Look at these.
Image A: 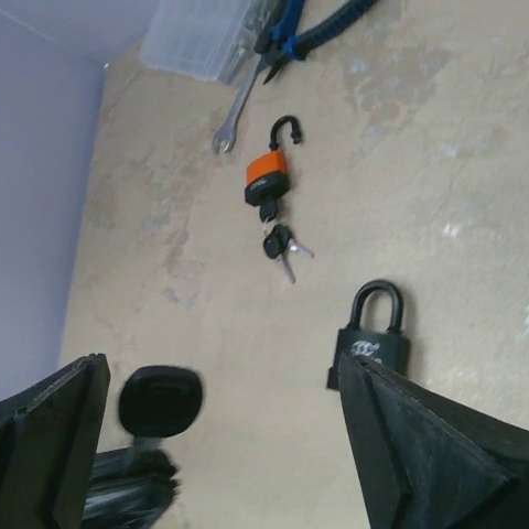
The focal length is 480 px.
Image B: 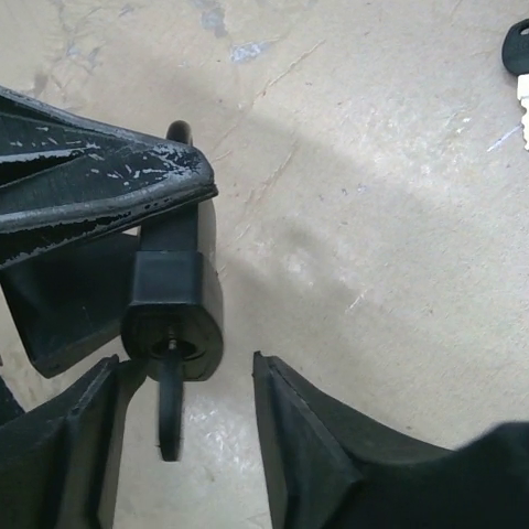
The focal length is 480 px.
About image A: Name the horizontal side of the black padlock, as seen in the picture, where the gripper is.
left

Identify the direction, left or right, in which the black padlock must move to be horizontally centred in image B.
right

